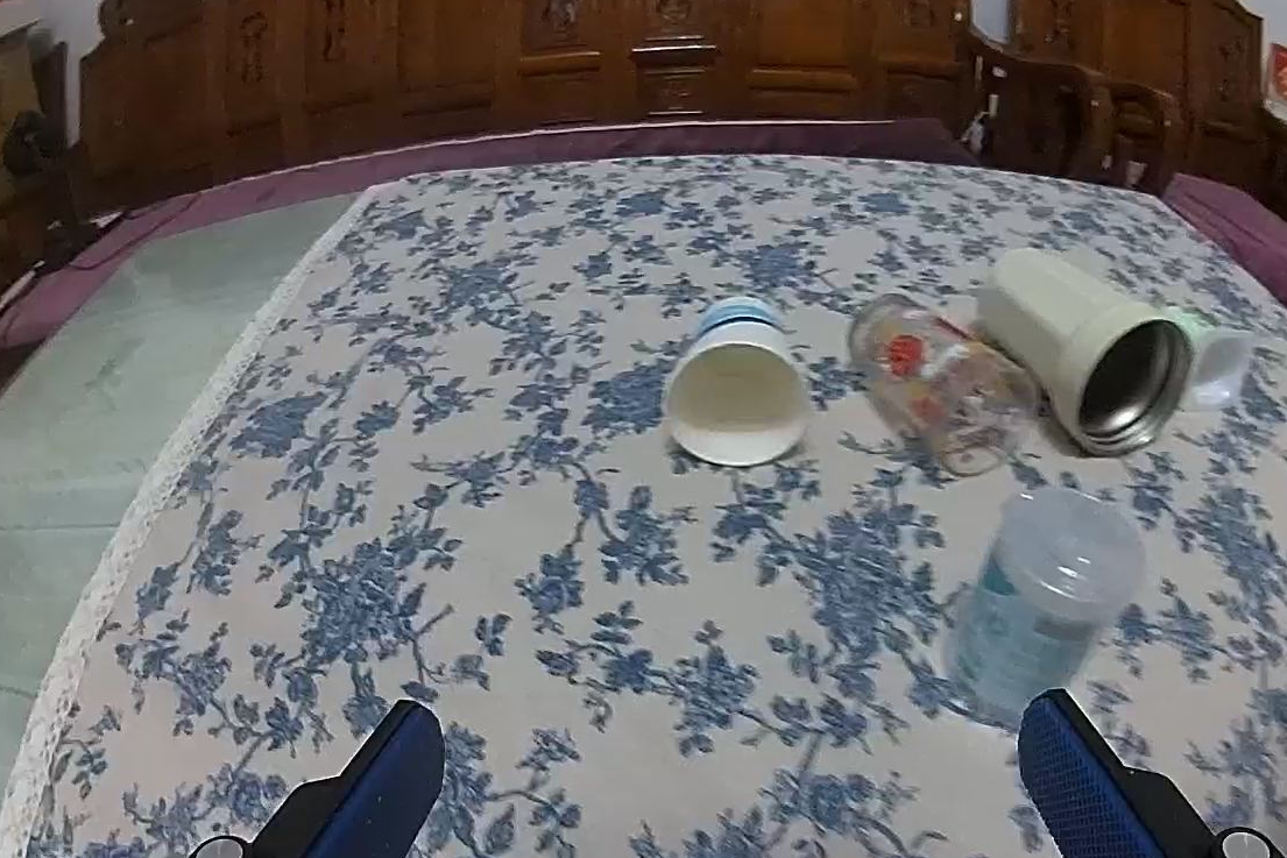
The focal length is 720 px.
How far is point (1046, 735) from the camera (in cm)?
10.3
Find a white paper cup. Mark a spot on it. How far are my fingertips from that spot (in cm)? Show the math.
Where the fingertips would meet: at (732, 686), depth ≈ 13.1 cm
White paper cup: at (737, 405), depth ≈ 35.3 cm
Forward = object depth - fingertip depth = 35.3 - 13.1 = 22.2 cm
Right of the fingertips ≈ 0.2 cm
Down from the fingertips ≈ -8.1 cm
Straight-line distance = √(forward² + right² + down²) = √(22.2² + 0.2² + (-8.1)²) = 23.6 cm
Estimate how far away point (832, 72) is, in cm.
122.2
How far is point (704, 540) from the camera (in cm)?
33.1
